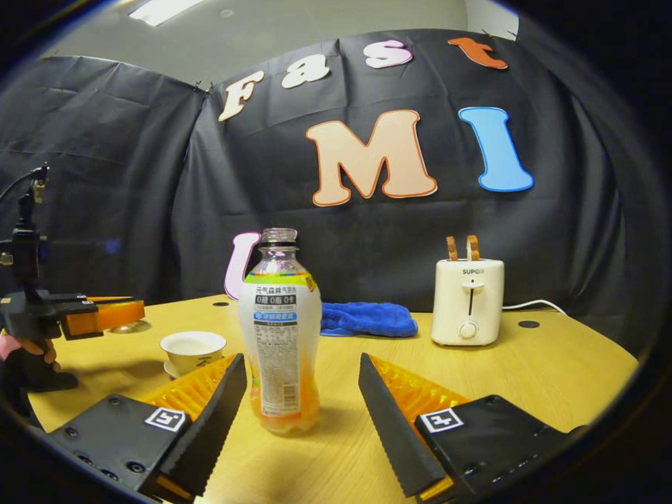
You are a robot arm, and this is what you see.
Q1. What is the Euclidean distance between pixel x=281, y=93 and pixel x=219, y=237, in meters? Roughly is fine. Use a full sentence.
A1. The estimated distance from pixel x=219, y=237 to pixel x=281, y=93 is 0.79 meters.

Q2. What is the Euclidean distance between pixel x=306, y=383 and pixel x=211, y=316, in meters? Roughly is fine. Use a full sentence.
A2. The estimated distance from pixel x=211, y=316 to pixel x=306, y=383 is 0.55 meters.

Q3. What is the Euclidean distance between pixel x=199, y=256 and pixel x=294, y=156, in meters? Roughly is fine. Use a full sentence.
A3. The estimated distance from pixel x=294, y=156 to pixel x=199, y=256 is 0.63 meters.

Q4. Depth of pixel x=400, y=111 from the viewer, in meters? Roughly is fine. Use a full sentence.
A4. Pixel x=400, y=111 is at a depth of 0.65 meters.

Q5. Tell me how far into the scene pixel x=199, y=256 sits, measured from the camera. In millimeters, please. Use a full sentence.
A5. The depth of pixel x=199, y=256 is 951 millimeters.

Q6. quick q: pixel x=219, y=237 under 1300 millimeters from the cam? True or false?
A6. true

